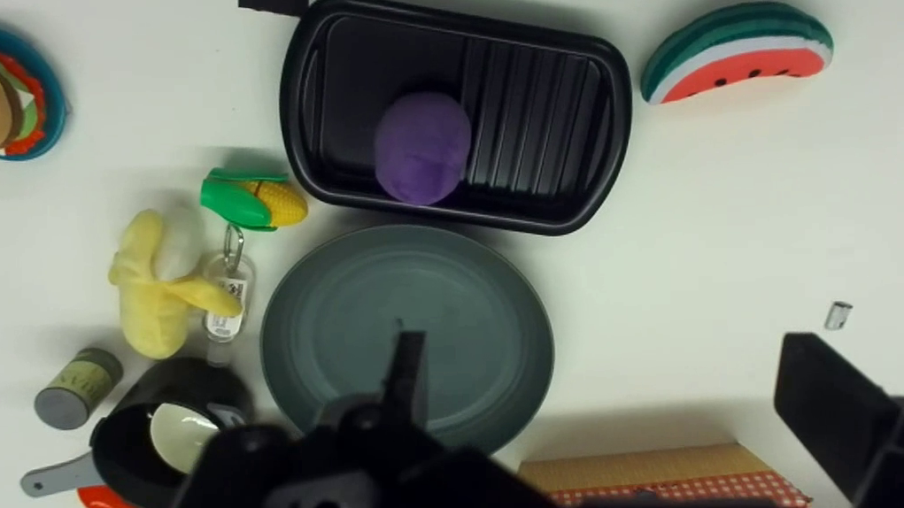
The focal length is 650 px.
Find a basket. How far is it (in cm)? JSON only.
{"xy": [648, 471], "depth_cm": 60.4}
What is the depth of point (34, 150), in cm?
49.5
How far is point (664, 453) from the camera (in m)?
0.63
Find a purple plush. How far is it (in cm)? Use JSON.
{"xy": [423, 150], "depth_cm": 45.2}
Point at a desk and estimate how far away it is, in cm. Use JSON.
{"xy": [685, 252], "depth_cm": 55.4}
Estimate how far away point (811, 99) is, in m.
0.50
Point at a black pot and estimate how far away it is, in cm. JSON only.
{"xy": [192, 383], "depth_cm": 55.1}
